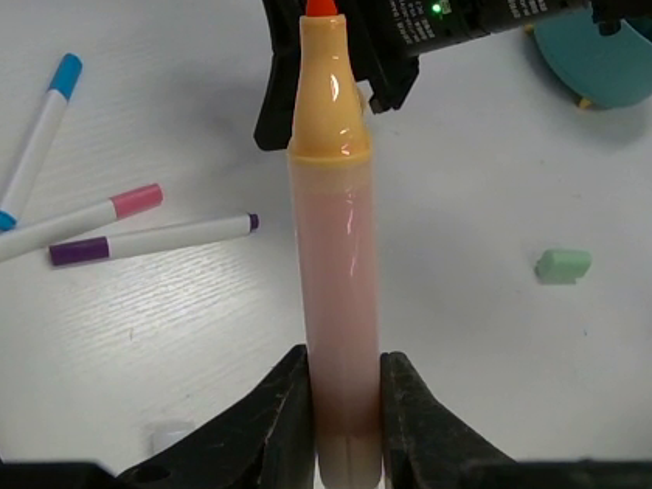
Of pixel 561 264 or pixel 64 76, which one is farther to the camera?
pixel 561 264

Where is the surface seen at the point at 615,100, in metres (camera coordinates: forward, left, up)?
(0.544, -0.264, 0.132)

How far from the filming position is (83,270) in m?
0.355

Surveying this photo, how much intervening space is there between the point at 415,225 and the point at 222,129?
0.151 m

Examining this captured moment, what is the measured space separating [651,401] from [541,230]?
0.164m

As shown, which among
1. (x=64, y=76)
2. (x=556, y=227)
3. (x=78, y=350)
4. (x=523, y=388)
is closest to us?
(x=78, y=350)

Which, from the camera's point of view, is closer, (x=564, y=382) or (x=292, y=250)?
(x=292, y=250)

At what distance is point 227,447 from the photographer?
0.279 ft

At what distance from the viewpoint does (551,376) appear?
0.436m

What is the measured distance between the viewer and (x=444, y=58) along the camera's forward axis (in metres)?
0.529

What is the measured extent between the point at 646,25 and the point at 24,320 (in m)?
0.518

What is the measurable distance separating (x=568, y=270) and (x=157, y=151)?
31.5 centimetres

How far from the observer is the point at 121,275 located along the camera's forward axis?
36.0 cm

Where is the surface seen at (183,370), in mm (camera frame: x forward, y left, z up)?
(350, 81, -72)

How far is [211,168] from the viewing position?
409 mm

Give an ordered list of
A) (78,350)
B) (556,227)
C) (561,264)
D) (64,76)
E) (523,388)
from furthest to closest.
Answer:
1. (556,227)
2. (561,264)
3. (523,388)
4. (64,76)
5. (78,350)

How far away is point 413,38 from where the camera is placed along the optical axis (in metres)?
0.323

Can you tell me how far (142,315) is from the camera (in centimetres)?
35.5

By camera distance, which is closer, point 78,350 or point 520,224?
point 78,350

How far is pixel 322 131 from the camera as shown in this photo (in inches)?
4.28

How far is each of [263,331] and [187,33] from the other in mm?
220

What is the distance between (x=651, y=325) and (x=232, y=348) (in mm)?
356

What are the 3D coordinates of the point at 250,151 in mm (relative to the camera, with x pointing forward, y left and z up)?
(424, 50, 62)
